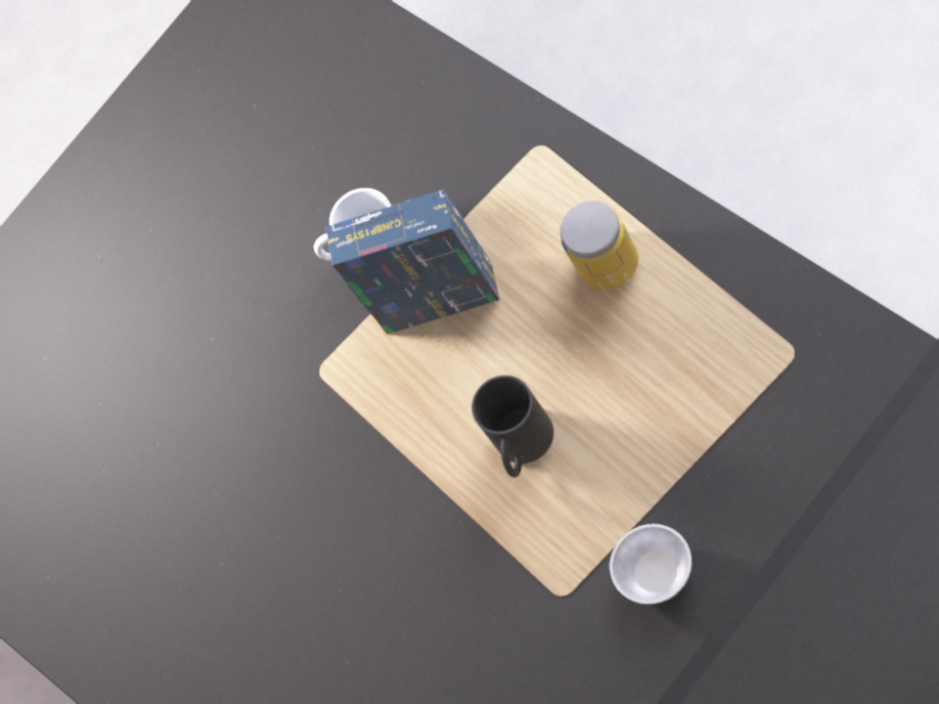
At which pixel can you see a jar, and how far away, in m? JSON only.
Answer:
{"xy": [599, 245], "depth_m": 3.215}

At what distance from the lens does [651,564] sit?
3148 millimetres

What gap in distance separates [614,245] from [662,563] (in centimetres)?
40.7

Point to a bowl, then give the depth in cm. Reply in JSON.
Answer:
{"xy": [650, 564], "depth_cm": 314.9}

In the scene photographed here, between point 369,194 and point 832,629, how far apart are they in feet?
2.97

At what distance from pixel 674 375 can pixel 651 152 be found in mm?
937

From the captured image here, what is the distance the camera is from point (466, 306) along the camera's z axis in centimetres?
334.9

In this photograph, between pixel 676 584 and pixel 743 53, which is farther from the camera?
pixel 743 53

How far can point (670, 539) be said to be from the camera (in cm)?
314.0

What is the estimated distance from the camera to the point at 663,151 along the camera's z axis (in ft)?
13.46

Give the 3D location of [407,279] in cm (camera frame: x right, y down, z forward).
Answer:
(-7.9, -9.3, 325.1)

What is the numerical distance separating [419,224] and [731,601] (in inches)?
23.70

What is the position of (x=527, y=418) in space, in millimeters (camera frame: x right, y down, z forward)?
(72, 83, 3157)

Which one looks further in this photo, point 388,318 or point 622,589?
point 388,318

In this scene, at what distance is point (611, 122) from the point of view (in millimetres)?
4149

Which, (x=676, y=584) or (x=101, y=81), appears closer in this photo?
(x=676, y=584)

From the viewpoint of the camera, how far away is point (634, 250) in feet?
10.79

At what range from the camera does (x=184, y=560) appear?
3336mm

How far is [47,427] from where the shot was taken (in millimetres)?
3473
